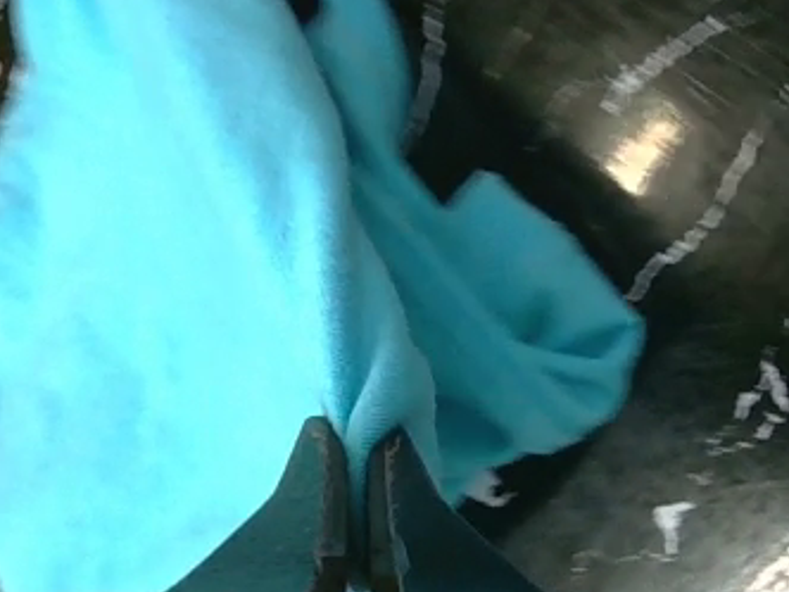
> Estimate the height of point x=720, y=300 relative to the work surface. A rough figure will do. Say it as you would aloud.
Zero millimetres
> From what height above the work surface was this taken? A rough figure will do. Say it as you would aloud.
One hundred eighty-five millimetres
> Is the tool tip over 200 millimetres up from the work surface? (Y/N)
N
